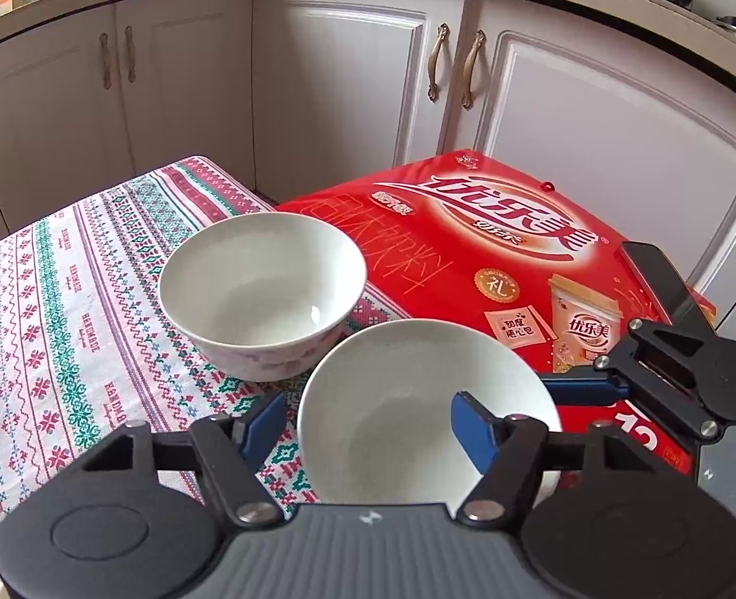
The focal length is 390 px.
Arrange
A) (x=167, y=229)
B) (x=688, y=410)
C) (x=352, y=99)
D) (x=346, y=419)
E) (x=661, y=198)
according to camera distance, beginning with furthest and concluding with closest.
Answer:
1. (x=352, y=99)
2. (x=661, y=198)
3. (x=167, y=229)
4. (x=346, y=419)
5. (x=688, y=410)

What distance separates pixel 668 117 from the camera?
0.369 m

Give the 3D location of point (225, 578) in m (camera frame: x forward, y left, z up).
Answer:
(0.042, 0.021, -0.040)

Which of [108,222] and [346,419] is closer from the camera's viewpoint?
[346,419]

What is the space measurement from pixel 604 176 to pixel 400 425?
1.734ft

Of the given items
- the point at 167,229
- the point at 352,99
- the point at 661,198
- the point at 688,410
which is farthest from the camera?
the point at 352,99

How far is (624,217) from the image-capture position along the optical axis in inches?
19.36

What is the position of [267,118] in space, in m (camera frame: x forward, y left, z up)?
(0.987, 0.286, 0.513)

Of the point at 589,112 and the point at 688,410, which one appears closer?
the point at 688,410

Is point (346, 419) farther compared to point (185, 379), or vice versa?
point (185, 379)

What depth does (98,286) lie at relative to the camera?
0.250m

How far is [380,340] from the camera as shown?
0.569ft

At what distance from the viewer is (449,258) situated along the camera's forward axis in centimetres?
32.7

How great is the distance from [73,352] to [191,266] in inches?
4.33

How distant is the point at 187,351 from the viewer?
8.68 inches

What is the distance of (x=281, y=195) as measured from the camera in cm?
111.8

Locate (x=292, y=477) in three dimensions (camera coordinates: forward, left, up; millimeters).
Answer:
(174, 38, -87)

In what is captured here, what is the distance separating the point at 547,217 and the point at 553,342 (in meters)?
0.196

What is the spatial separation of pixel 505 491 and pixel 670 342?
0.136 meters

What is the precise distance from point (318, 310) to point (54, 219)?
327 millimetres

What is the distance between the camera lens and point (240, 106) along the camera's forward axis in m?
0.972

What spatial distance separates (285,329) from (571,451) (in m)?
0.190

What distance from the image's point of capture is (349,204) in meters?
0.370
